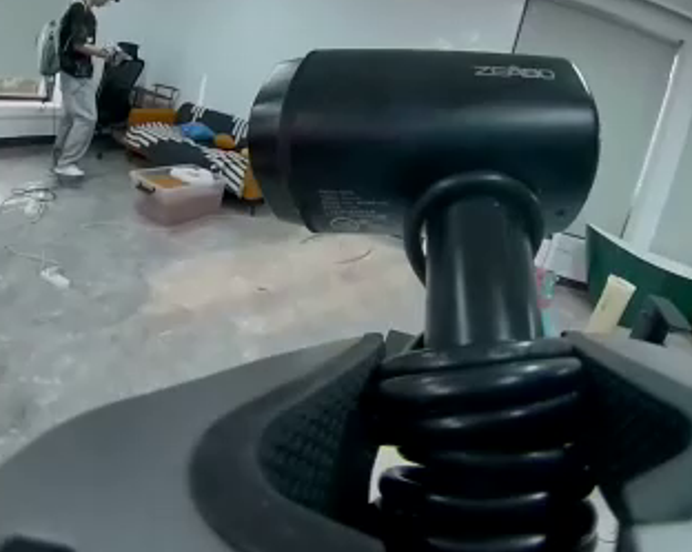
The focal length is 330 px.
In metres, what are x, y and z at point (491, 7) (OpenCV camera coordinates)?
(1.039, -2.137, 1.918)

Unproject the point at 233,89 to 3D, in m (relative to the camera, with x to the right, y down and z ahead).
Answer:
(-1.216, -1.738, 3.081)

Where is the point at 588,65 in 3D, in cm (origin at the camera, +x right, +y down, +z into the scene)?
(194.4, -170.3, 187.0)

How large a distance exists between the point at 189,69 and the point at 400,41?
234.4 centimetres

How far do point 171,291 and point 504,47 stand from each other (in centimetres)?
280.4

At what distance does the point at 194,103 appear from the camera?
3314mm

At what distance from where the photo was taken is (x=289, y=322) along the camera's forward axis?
1756mm

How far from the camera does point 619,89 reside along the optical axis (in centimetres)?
183.8

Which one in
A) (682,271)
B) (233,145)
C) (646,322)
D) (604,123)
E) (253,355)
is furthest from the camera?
(233,145)

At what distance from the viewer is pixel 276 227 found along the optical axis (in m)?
2.695

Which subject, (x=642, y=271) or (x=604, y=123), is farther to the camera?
(x=604, y=123)

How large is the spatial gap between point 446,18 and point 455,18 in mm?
76

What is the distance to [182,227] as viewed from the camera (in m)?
2.341

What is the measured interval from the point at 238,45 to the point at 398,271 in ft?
8.785

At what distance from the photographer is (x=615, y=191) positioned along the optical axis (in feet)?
7.228

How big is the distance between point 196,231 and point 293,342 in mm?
1184

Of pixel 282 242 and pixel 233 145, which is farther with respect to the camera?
pixel 233 145

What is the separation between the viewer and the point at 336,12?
95.08 inches

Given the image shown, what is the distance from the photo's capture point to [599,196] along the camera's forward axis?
2273mm

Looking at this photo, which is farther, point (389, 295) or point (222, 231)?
point (222, 231)

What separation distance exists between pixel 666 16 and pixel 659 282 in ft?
7.624

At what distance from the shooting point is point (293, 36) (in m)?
2.645

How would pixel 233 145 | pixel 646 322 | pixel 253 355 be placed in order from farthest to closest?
pixel 233 145 > pixel 253 355 > pixel 646 322
